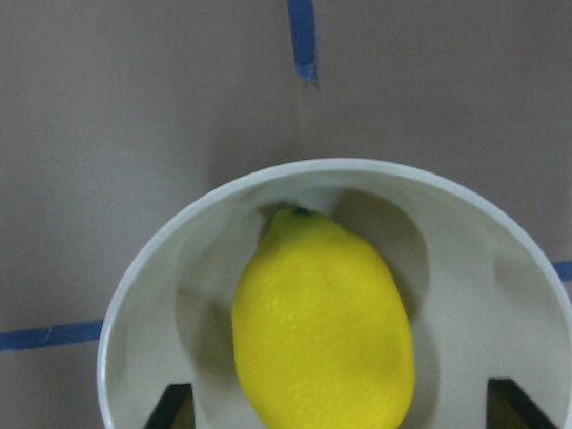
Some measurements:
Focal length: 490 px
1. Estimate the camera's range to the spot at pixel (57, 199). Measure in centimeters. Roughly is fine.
It's roughly 22 centimeters from the lens.
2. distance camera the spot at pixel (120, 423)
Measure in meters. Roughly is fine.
0.16 meters, roughly.
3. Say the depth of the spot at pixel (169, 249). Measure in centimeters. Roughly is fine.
15 centimeters from the camera.
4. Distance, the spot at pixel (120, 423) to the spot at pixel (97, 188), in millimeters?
Somewhere around 99 millimeters.
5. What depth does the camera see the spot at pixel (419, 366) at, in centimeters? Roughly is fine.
It's about 22 centimeters away.
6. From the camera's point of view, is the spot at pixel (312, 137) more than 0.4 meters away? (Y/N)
N.
